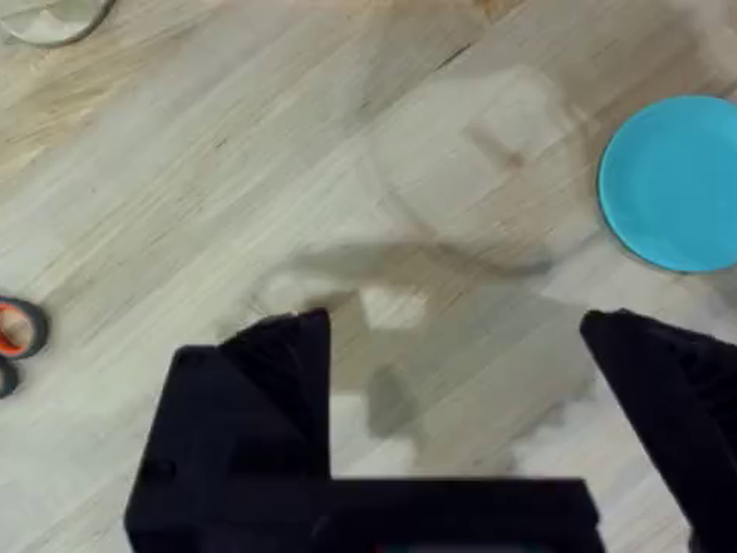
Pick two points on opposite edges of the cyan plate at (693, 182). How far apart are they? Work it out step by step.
Actual size ≈ 11.5 cm
Edge pixels: (694, 96), (694, 272)
Size in the image = 272 - 96 = 176 px
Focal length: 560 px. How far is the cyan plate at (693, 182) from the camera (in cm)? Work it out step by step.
Depth = focal length × actual size / size in the image = 560 × 11.5 / 176 = 36.6 cm
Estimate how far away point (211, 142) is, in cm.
40.6
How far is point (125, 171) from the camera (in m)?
0.412
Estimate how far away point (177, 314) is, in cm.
40.2
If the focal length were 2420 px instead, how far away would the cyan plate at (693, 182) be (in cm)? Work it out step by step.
Depth = focal length × actual size / size in the image = 2420 × 11.5 / 176 = 158.1 cm
